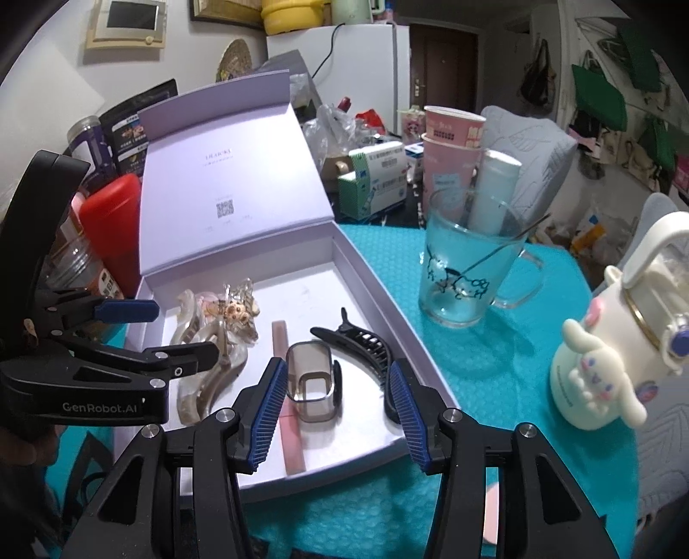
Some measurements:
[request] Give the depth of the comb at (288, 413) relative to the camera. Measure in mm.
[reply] approximately 173 mm
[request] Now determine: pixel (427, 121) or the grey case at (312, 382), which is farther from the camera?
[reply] pixel (427, 121)
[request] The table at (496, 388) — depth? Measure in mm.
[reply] approximately 188 mm
